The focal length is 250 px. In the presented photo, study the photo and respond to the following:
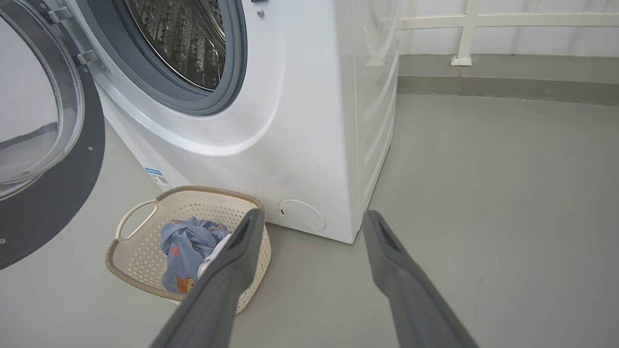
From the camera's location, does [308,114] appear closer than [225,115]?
Yes

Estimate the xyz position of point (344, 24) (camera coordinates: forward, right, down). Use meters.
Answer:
(0.263, 0.037, -0.156)

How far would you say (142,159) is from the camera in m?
0.630

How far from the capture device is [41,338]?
454 millimetres

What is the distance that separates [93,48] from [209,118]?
0.252 meters

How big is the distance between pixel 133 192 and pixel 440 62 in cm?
118.8

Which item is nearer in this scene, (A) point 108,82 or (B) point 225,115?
(B) point 225,115

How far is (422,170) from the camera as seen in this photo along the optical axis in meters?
0.655

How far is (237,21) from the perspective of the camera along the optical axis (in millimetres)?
302

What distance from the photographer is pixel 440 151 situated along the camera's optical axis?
0.701 meters

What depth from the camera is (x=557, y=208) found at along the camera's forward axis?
50.2 cm

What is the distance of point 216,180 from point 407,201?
433 millimetres

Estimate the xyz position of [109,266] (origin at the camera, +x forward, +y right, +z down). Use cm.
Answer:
(42.1, -34.6, 16.1)

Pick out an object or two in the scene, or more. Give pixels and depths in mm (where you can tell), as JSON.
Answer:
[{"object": "darker grey skirting band", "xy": [514, 73]}, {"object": "clothes", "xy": [185, 247], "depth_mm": 466}, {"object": "white wall", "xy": [540, 41], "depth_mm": 898}]

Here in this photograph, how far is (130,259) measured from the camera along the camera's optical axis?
481 mm

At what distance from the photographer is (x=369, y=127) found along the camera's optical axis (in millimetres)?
442

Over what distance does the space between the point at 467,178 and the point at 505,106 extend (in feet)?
1.314

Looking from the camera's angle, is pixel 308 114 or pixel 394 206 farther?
pixel 394 206
